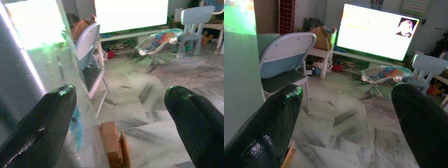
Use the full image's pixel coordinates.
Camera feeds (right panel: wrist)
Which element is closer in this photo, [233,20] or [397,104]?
[397,104]

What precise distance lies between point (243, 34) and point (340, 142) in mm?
923

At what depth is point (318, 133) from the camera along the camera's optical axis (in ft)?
3.660

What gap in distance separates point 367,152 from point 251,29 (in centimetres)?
102.6

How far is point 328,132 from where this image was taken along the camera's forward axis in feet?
3.734

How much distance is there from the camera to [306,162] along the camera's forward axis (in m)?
0.893

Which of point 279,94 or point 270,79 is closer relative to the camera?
point 279,94

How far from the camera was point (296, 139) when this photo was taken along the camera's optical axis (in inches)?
40.29

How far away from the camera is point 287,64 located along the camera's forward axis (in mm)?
990

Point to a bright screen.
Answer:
[374, 33]

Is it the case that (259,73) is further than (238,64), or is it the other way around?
(259,73)

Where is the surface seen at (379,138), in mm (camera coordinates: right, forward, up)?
(365, 1188, -463)

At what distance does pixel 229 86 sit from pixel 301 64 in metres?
0.714

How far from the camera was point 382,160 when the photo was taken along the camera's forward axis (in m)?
0.999

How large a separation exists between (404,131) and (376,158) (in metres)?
1.078

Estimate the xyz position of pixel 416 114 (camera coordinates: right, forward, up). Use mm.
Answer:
(43, 75, -17)

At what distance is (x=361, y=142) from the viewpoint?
110.9 centimetres

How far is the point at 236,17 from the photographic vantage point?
0.439 metres
